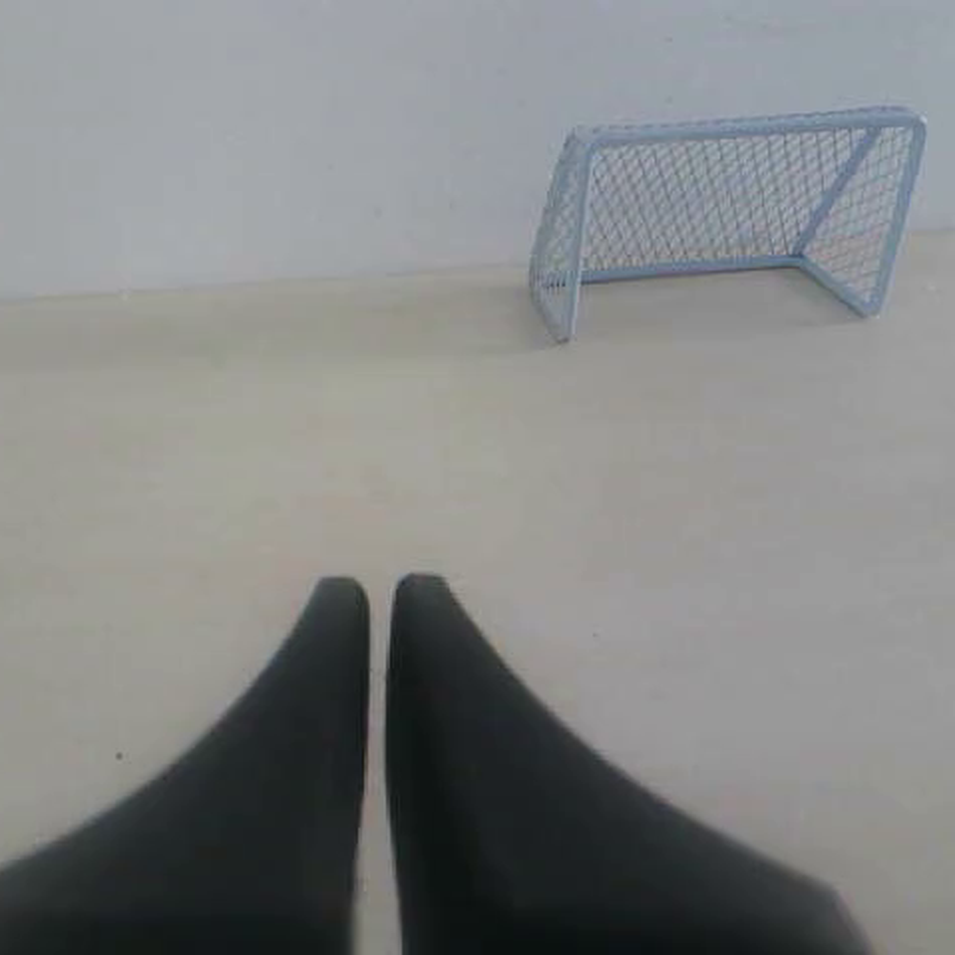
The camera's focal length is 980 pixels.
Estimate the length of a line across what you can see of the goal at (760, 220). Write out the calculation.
Real span ≈ 22.6 cm
Edges: (536, 237), (907, 210)
Span in pixels = sqrt((907 - 536)^2 + (237 - 210)^2) = 372 px
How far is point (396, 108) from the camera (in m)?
0.650
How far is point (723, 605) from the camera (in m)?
0.398
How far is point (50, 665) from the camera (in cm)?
39.4
